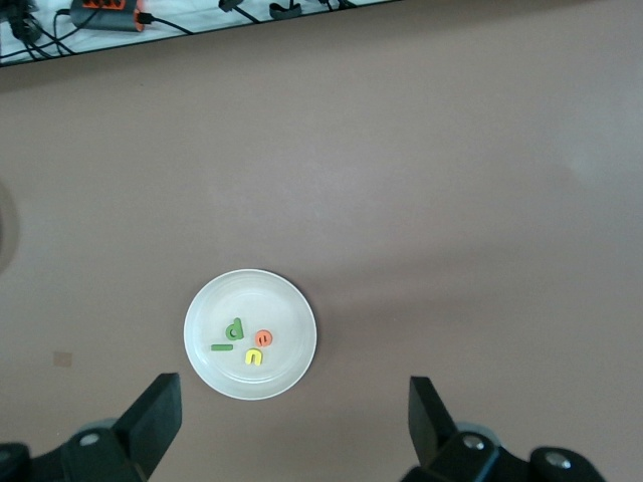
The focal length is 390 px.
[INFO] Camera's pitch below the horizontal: 87°
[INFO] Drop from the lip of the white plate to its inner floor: 18 mm
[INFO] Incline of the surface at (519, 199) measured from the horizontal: 0°
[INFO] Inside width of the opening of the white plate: 186 mm
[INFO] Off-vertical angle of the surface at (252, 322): 89°
